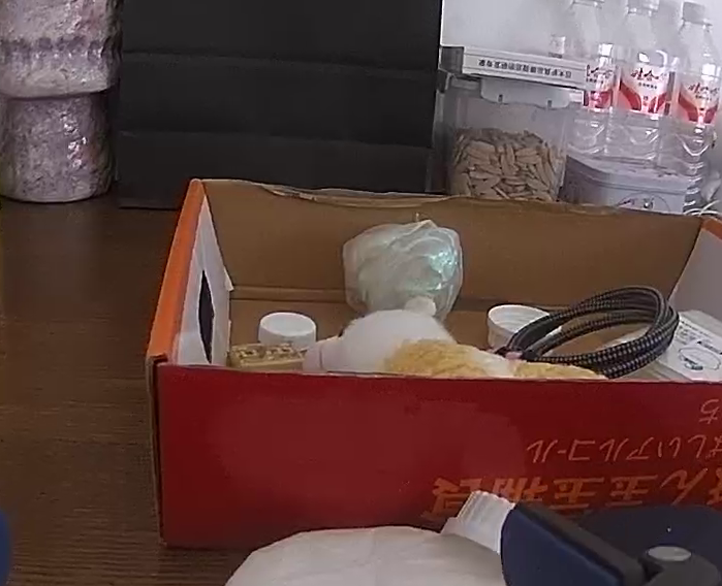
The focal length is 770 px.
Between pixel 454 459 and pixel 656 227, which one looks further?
pixel 656 227

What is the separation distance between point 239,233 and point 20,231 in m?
0.211

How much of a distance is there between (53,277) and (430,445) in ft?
1.047

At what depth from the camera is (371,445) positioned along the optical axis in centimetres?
23.4

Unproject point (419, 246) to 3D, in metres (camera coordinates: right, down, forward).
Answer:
(0.031, -0.025, 0.403)

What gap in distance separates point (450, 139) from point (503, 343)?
0.951 ft

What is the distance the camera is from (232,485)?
23.5 centimetres

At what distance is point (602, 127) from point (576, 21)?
0.107m

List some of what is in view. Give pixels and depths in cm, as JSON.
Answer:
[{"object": "black paper bag", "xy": [283, 11], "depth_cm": 58.4}, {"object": "red cardboard box", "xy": [532, 445], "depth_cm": 24.3}]

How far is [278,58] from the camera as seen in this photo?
596mm

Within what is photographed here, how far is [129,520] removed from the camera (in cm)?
25.8

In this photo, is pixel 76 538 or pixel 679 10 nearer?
pixel 76 538

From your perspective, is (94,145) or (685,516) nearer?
(685,516)

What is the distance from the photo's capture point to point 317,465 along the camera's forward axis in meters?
0.235

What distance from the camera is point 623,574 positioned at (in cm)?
9.8

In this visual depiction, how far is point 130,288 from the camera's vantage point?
1.499 feet

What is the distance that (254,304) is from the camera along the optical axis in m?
0.444

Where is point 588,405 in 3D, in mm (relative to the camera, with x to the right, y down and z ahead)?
(74, 35, 240)
